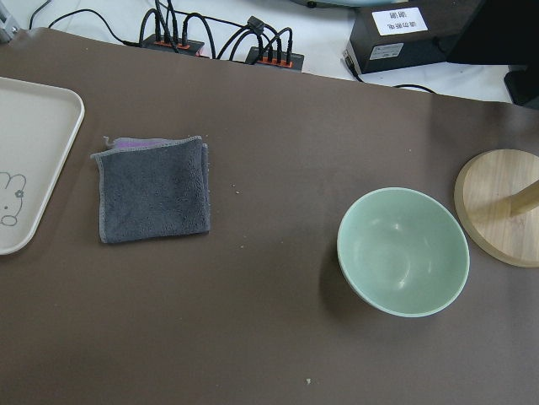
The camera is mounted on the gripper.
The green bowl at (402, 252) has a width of 13 cm.
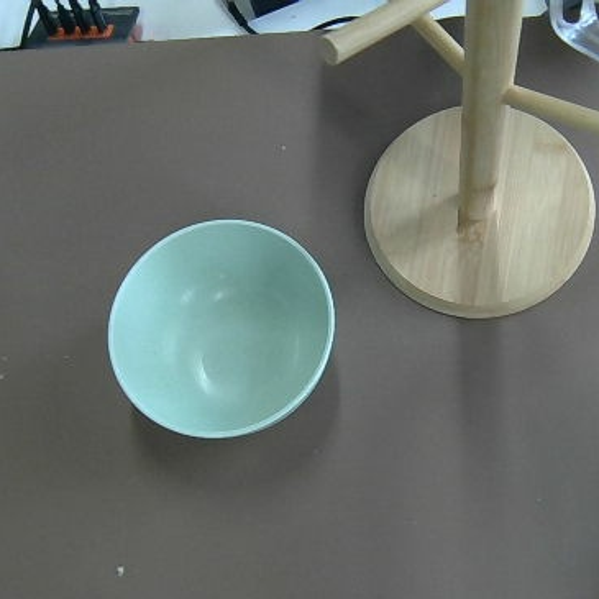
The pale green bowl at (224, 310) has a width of 13 cm.
